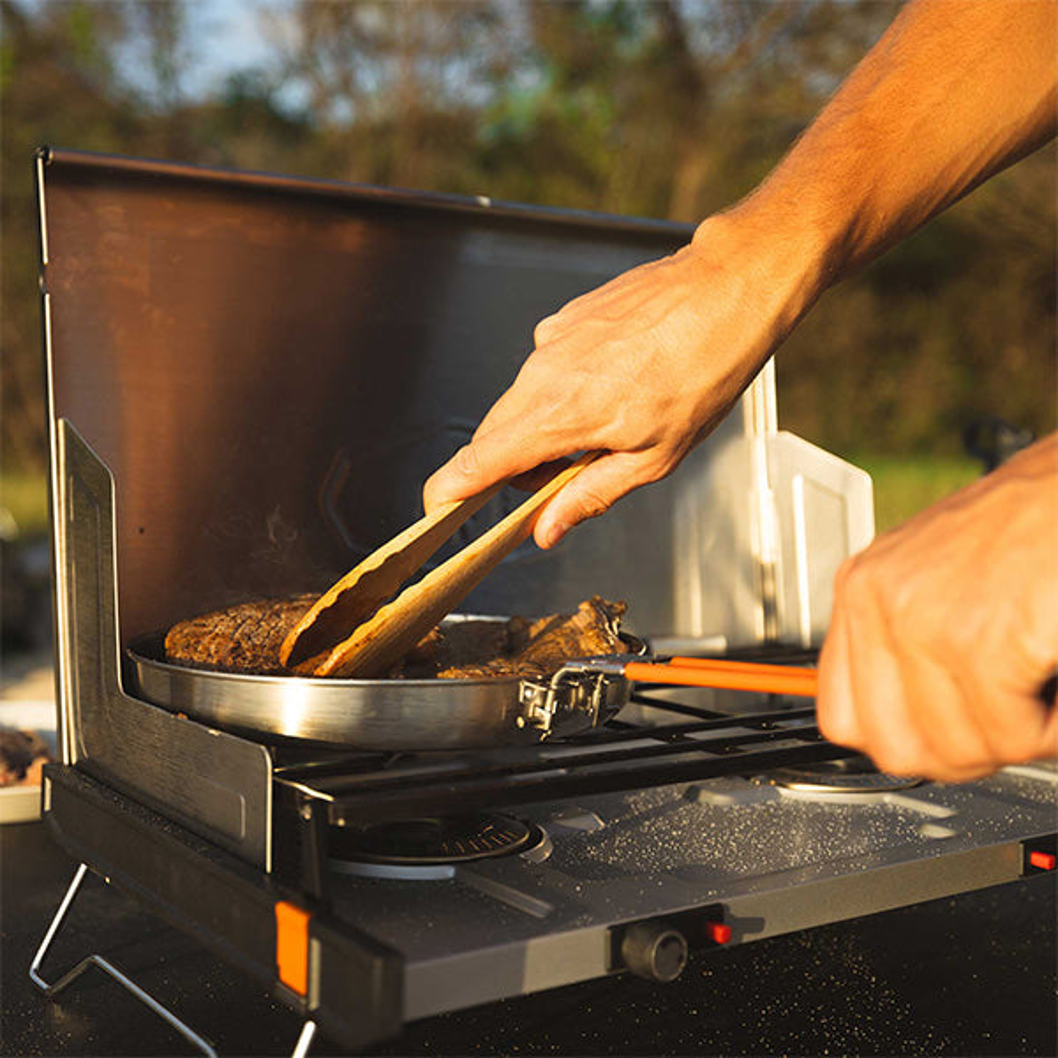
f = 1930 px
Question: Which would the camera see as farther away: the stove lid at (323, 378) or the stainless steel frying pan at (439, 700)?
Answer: the stove lid

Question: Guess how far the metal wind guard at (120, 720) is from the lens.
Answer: 101.8 cm

